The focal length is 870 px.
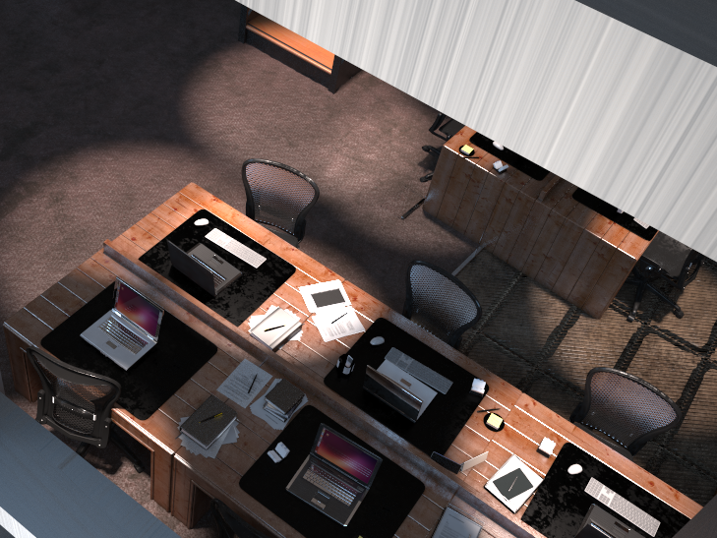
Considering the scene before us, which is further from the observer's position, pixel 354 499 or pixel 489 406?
pixel 489 406

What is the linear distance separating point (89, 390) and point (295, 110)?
3988 millimetres

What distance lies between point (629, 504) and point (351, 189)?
3.59m

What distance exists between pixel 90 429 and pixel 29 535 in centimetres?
437

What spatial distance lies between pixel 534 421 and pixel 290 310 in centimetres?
168

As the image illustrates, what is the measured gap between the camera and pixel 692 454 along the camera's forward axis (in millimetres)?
6433

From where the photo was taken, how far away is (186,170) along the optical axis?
7397mm

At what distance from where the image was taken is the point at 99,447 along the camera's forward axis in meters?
5.13

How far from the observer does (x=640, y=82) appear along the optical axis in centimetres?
27

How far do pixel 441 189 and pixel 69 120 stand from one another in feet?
10.8

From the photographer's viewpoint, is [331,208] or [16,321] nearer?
[16,321]

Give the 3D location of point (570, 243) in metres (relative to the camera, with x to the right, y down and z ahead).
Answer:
(1.65, -0.20, 6.87)

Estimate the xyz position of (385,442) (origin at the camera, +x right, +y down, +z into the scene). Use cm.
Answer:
(15, 101, 513)

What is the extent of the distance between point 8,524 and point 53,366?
3.96 m

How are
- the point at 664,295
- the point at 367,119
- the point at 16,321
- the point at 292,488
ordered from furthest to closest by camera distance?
the point at 367,119 > the point at 664,295 > the point at 16,321 > the point at 292,488

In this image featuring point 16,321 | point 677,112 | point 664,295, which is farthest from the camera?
point 664,295

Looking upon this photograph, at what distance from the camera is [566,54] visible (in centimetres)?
27

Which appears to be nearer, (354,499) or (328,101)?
(354,499)

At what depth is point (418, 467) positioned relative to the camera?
5084 millimetres

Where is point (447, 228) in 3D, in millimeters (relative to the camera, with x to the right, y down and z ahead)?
(756, -347, 7509)

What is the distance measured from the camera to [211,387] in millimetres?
5177

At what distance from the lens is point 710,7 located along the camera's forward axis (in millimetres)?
273

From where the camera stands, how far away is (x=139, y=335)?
5257 millimetres
